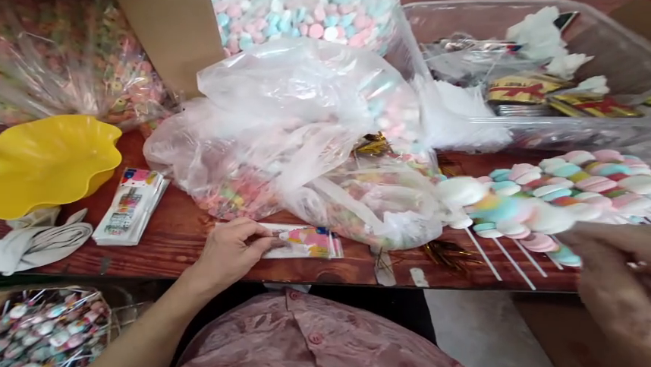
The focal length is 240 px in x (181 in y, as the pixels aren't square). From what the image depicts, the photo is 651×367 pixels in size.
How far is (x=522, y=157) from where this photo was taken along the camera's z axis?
56.8 centimetres

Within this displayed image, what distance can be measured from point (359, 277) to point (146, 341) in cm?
27.3

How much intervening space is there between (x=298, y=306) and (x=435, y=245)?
0.720 feet

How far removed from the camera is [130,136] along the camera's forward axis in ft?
1.30

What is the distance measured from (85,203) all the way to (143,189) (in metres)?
0.13

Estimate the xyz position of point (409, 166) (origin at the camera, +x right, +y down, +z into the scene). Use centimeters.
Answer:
(11.6, -3.4, 41.8)

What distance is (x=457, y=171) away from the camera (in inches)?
19.62

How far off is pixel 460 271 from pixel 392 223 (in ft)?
0.50

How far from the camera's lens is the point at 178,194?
355 millimetres

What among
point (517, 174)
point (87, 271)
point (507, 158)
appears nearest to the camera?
point (87, 271)

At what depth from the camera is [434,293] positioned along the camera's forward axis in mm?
951

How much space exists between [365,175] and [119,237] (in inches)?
15.00

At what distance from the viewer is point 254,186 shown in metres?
0.37

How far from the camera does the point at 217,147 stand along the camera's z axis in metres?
0.30

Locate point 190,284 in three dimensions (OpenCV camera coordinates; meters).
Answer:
(-0.149, 0.152, 0.236)

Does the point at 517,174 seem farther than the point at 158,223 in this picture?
Yes

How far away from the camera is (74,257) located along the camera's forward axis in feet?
0.88

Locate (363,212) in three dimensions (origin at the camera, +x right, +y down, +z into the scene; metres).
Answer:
(0.043, 0.048, 0.334)

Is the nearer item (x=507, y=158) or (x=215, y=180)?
(x=215, y=180)

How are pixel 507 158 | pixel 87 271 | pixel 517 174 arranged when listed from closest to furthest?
pixel 87 271 < pixel 517 174 < pixel 507 158

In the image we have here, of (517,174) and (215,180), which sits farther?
(517,174)

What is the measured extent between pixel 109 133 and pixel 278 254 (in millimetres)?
393

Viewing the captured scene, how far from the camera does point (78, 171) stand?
33.7 centimetres
